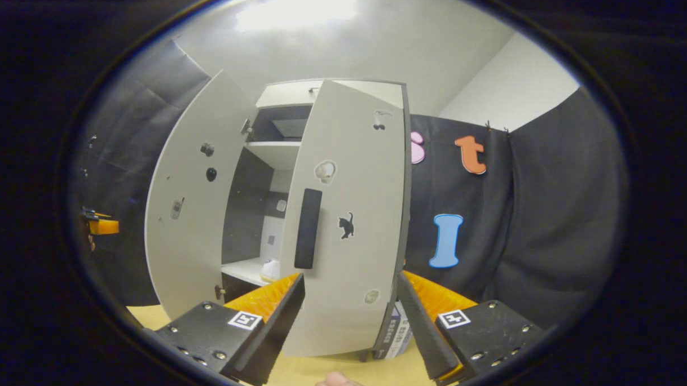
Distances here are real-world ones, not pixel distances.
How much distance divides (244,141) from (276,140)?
8.90 inches

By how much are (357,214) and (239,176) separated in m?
0.41

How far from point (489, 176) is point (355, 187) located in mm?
899

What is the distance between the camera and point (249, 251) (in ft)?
1.96

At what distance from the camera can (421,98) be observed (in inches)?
74.52

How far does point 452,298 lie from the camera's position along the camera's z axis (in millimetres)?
81

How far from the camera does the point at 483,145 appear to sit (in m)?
0.82

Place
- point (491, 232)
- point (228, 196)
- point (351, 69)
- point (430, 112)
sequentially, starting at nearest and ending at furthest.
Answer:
point (228, 196) → point (491, 232) → point (351, 69) → point (430, 112)

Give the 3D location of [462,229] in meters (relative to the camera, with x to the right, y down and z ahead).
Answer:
(0.608, 0.204, 0.762)

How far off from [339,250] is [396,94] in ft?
1.91

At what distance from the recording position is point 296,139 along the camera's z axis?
2.528ft

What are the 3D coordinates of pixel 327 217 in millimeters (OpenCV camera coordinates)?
(-30, 52, 335)

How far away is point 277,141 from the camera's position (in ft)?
2.36

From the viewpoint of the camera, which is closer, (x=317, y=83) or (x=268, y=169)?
(x=317, y=83)

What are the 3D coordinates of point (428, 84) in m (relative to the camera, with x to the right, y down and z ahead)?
(1.001, -1.496, 1.612)

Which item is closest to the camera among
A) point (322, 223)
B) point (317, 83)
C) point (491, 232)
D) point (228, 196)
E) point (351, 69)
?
point (322, 223)

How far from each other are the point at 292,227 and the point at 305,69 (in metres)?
2.14

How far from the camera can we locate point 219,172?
0.41 metres

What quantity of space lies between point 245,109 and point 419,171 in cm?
85.4

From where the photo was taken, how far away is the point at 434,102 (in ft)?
6.28

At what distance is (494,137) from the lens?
0.80 m

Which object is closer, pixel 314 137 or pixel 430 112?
pixel 314 137

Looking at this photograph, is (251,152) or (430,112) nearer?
(251,152)
